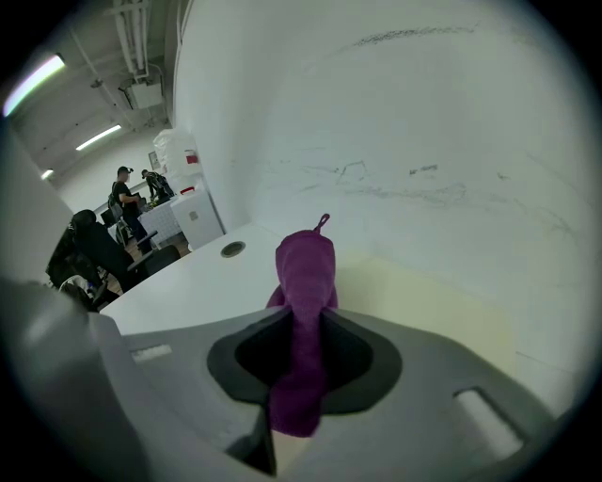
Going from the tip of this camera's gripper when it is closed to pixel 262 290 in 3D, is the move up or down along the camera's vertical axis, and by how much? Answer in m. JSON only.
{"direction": "down", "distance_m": 0.039}

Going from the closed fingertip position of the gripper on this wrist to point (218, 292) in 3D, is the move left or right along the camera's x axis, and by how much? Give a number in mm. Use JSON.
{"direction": "left", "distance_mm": 152}

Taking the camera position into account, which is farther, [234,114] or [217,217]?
[217,217]

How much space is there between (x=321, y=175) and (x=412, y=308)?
0.201m

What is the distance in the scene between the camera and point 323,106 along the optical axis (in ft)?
0.442

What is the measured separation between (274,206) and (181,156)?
3.375ft

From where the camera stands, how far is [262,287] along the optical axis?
0.244 m

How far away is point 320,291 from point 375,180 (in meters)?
0.129

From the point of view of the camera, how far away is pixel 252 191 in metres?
0.378

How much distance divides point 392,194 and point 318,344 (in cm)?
15.6

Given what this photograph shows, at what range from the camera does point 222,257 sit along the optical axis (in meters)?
0.332

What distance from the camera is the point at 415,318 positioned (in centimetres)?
11.3

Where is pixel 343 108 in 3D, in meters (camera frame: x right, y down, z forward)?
(0.047, -0.143, 0.121)

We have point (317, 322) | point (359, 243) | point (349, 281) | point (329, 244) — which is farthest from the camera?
point (359, 243)

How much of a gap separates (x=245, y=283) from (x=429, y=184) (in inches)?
11.96

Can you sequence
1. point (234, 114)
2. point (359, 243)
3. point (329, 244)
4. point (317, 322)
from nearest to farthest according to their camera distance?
1. point (317, 322)
2. point (329, 244)
3. point (359, 243)
4. point (234, 114)

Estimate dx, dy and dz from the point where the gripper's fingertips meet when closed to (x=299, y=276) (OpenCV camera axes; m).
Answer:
(0.006, -0.023, 0.002)

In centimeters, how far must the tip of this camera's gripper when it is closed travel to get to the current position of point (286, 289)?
1.3

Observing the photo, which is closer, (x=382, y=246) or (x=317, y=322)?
(x=317, y=322)

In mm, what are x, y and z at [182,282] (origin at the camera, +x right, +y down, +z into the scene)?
(-282, 106, 272)

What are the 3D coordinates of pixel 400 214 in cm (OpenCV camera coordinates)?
(10.8, -2.6, 13.5)

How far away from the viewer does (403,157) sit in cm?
10.7

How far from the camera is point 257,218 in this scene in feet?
1.428

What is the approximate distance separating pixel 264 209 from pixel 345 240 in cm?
24.1

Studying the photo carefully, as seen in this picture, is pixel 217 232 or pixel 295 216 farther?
pixel 217 232

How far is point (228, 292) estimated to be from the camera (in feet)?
0.792

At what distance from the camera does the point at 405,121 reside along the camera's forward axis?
0.289 feet
